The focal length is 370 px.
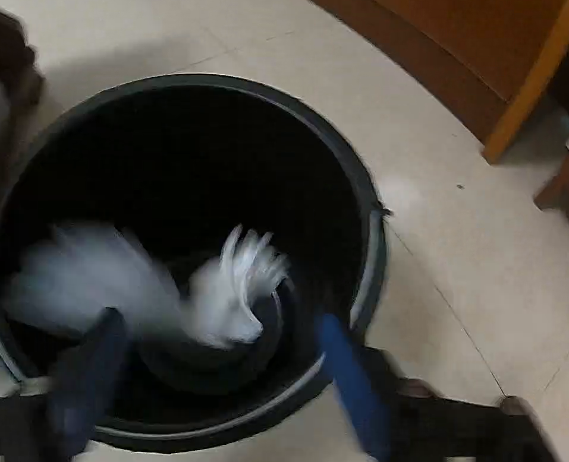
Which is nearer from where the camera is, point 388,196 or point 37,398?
point 37,398

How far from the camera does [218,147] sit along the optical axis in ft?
0.939

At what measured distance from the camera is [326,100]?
0.576 m

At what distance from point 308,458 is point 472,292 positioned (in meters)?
0.291

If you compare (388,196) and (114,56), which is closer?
(388,196)

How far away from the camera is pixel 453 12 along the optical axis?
0.457m

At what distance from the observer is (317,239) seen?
0.283 metres

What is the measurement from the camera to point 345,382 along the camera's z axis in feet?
0.320

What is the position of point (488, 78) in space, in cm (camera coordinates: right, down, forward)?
(33.3, -23.1, 47.7)

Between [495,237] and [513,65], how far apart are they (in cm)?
25.6

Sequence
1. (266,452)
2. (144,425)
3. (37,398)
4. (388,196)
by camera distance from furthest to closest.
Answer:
1. (388,196)
2. (266,452)
3. (144,425)
4. (37,398)

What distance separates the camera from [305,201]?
0.275 metres

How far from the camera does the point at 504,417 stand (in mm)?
74

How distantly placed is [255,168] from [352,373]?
0.221m

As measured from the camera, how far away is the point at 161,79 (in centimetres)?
23.6

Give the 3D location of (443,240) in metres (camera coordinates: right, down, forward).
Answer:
(0.222, 0.015, 0.473)

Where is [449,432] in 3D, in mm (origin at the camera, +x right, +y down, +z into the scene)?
(40, 46, 70)

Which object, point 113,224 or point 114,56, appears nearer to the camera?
point 113,224

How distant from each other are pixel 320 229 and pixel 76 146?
0.192 m

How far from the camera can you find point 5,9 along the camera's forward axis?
750mm

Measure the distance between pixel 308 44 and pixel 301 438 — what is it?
26.00 inches

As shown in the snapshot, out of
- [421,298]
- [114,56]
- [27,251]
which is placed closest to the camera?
[27,251]

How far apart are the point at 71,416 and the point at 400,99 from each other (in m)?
0.652
